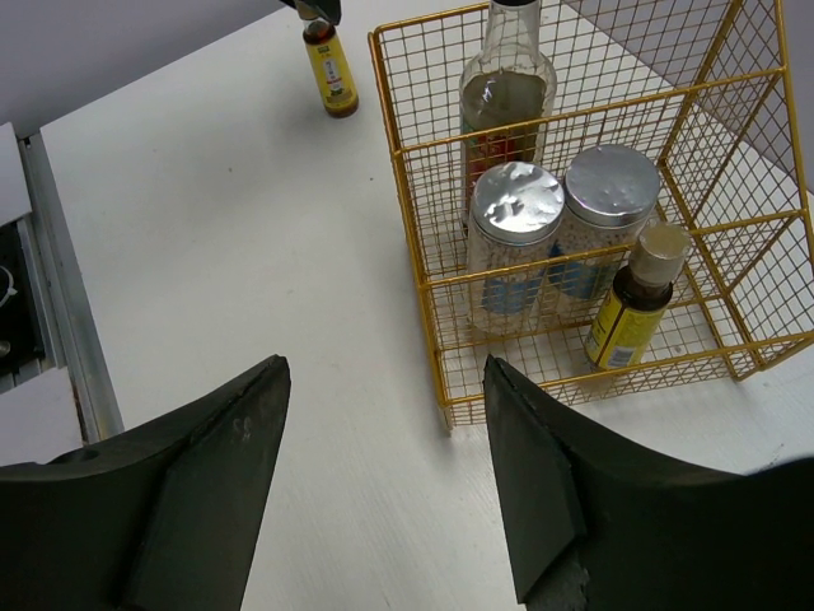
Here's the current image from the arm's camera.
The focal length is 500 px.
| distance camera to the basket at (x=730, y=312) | 41.8 cm |
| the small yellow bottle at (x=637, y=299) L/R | Right |
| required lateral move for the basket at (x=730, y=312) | Right |
